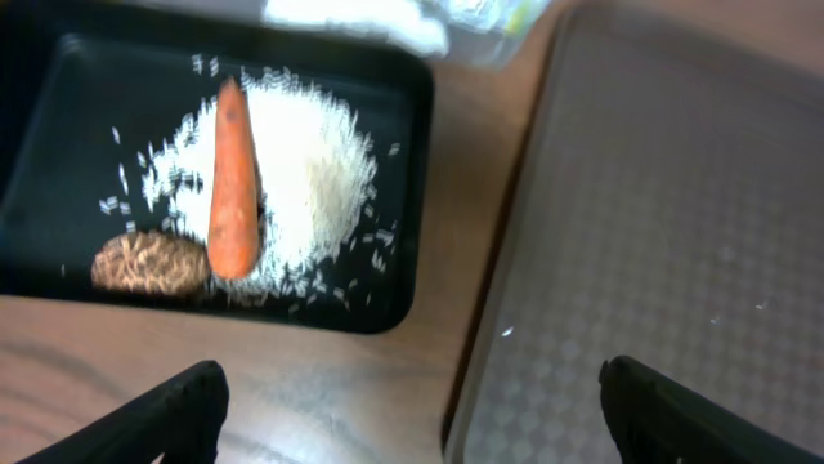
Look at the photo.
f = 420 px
The alignment correction needed for the black tray at (95,72) in the gripper's own frame is 9 inches left and 2 inches up.
In the gripper's forward direction, the gap from the tips to the black tray at (95,72) measures 9 inches.
